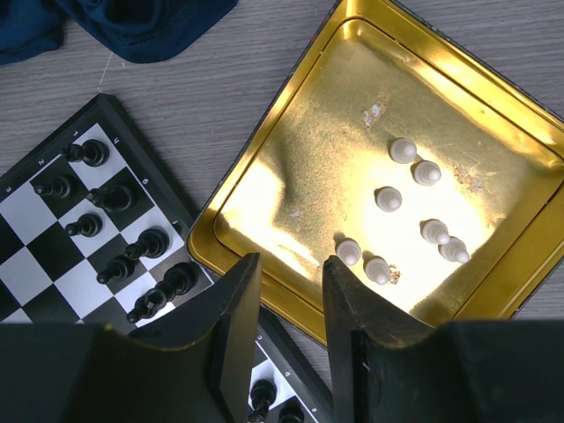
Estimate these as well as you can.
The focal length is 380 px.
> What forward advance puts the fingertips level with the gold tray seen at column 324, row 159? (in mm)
Looking down the gripper's axis, the fingertips are behind the gold tray seen at column 324, row 159 by 104 mm.
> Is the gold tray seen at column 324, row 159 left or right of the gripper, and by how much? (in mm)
With respect to the gripper tips, the lateral displacement of the gold tray seen at column 324, row 159 is 21 mm to the right.
